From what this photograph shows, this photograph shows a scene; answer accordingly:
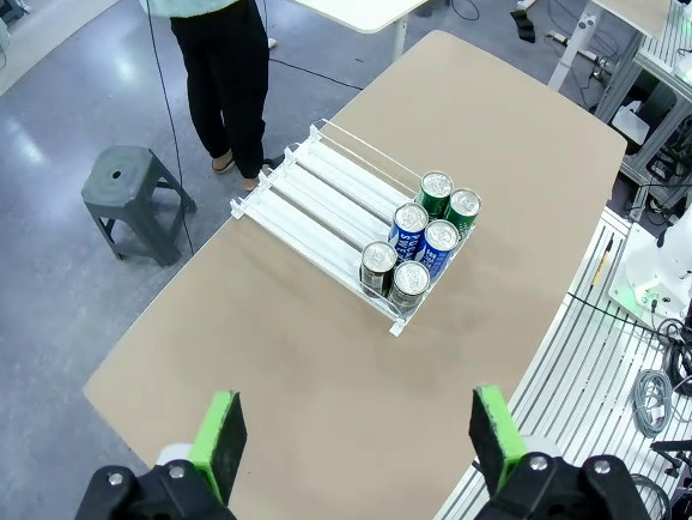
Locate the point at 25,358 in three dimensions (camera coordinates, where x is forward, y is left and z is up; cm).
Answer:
(149.3, 141.4, -43.1)

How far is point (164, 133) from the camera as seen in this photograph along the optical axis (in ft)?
6.556

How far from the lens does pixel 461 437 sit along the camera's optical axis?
0.636m

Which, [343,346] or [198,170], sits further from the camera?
[198,170]

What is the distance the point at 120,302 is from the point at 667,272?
1.876 meters

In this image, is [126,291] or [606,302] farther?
[126,291]

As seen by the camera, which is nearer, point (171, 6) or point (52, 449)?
point (171, 6)

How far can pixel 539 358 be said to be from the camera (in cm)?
81.9

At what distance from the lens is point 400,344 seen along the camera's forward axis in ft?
2.292

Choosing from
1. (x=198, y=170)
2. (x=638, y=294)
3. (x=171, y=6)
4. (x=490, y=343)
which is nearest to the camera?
(x=490, y=343)

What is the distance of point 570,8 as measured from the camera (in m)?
2.659

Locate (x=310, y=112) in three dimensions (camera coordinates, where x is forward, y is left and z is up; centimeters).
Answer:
(208.1, 18.0, 74.4)

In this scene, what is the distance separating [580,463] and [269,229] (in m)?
0.779

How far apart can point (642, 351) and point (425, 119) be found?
2.431 ft

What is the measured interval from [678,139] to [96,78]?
3358 millimetres

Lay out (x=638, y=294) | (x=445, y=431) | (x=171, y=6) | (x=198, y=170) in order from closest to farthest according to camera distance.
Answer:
(x=445, y=431), (x=638, y=294), (x=171, y=6), (x=198, y=170)

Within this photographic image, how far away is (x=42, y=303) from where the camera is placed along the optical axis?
160.5cm

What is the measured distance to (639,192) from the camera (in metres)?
1.822

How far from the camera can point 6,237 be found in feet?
5.698

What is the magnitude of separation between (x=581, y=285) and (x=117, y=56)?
2767 millimetres

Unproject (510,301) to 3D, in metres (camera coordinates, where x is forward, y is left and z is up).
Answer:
(0.732, -0.294, -0.074)

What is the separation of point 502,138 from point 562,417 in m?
0.612

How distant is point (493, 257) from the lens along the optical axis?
766 mm
